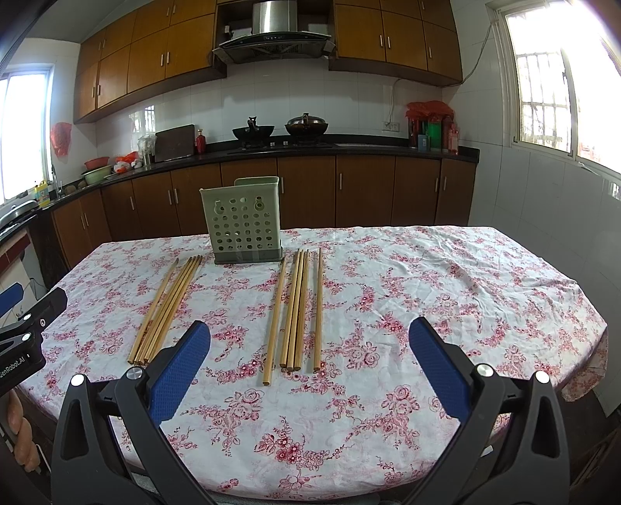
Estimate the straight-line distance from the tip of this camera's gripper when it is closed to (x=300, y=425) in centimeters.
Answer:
12.7

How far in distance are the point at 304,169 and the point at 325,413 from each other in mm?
1496

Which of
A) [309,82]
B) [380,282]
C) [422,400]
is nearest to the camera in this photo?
[422,400]

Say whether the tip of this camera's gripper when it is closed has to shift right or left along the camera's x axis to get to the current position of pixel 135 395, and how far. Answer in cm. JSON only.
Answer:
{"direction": "left", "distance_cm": 5.6}

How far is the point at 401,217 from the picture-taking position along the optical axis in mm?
1701

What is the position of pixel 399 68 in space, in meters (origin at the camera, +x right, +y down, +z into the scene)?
(0.730, -1.502, 1.431)

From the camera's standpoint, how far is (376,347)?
0.25m

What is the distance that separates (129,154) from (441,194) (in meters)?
2.87

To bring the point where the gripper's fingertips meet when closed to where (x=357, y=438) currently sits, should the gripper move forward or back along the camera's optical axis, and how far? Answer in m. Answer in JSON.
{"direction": "forward", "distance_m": 0.030}

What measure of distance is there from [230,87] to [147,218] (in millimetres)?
1316

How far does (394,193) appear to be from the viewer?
161.6 centimetres

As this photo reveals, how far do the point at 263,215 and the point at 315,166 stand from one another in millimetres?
1218

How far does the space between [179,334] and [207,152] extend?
198.6cm

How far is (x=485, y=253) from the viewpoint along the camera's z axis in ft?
1.50

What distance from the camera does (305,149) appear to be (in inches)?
57.65

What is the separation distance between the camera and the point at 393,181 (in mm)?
1576

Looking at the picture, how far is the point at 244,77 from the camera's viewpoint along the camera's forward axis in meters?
1.64

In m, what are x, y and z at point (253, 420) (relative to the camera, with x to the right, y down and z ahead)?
(-0.052, 0.153, 0.176)

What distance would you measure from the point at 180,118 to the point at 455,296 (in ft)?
7.89

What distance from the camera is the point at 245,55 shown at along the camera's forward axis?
1395 mm

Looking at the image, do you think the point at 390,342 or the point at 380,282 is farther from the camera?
the point at 380,282

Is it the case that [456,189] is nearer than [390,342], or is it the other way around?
[390,342]

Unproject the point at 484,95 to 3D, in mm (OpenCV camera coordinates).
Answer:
(1369, -1236, 1197)

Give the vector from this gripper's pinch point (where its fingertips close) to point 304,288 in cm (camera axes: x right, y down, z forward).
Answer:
(-0.9, 1.7, 23.3)

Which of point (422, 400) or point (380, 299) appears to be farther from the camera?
point (380, 299)

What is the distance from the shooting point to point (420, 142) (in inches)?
68.00

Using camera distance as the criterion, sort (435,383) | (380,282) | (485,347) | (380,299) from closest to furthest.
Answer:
1. (435,383)
2. (485,347)
3. (380,299)
4. (380,282)
